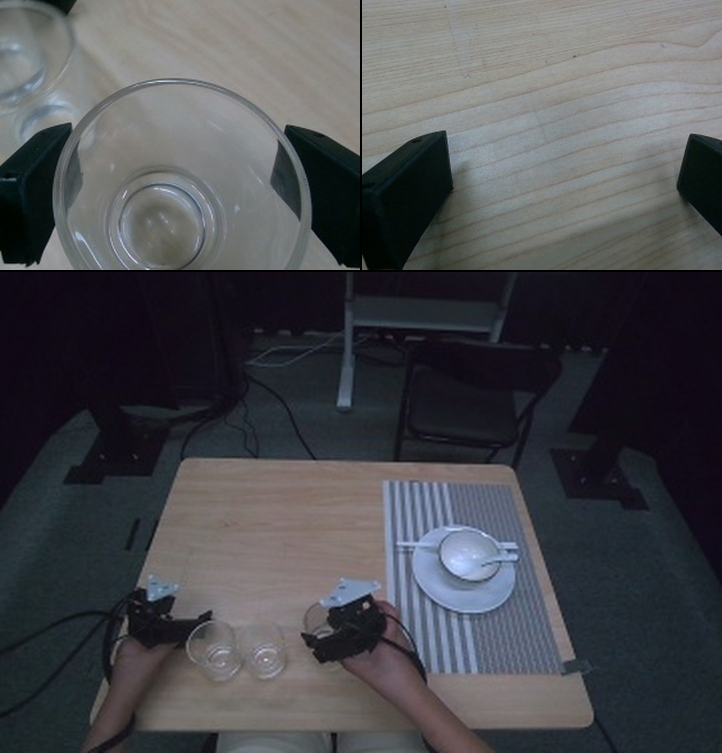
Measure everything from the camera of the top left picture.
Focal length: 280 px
In three-dimensional space, how far apart are the spot at pixel 260,78 and the spot at pixel 219,13 (inches)? Answer in JSON.
Answer: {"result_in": 3.3}
Estimate the real-world distance between the spot at pixel 341,268 and the spot at pixel 158,14. (Unit: inches) Answer in JSON.
Answer: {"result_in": 9.4}
The spot at pixel 347,180 or the spot at pixel 237,52: which one is nearer the camera? Answer in JSON.
Answer: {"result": "spot at pixel 347,180"}
What depth does the camera see the spot at pixel 260,78 at (inches)? Answer in JSON.
Answer: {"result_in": 9.1}
which one closer to camera, the spot at pixel 284,34 or the spot at pixel 341,268? Answer in JSON.
Answer: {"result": "spot at pixel 341,268"}
